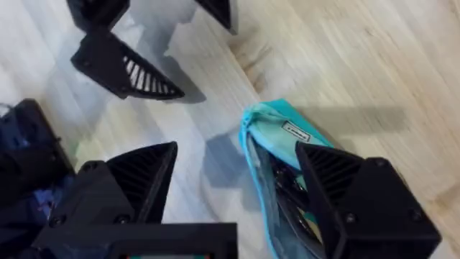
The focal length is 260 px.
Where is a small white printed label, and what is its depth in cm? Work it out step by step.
Pixel: (288, 126)
Edge pixels: (284, 124), (309, 139)
Size in the image = √((309 − 284)² + (139 − 124)²) = 29 px
Actual size ≈ 3.1 cm
Depth = focal length × actual size / size in the image = 260 × 3.1 / 29 = 27.8 cm
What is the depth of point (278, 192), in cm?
29.2
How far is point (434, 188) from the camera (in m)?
0.298
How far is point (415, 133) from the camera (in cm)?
30.0
